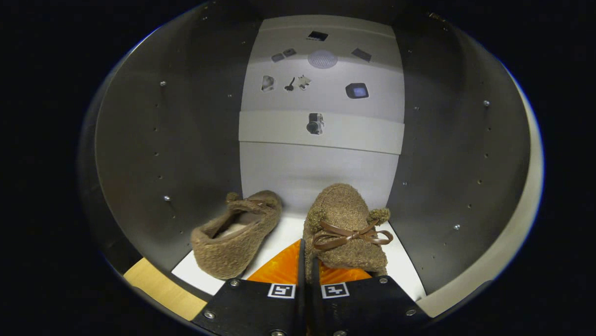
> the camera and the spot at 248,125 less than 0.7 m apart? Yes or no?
Yes.
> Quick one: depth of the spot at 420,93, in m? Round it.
The camera is 0.18 m from the spot at 420,93.
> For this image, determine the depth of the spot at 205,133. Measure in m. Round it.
Somewhere near 0.22 m.
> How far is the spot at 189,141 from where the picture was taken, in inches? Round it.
Depth: 7 in.
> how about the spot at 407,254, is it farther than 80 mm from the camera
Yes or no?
Yes.
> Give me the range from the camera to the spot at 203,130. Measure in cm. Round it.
Somewhere near 21 cm.
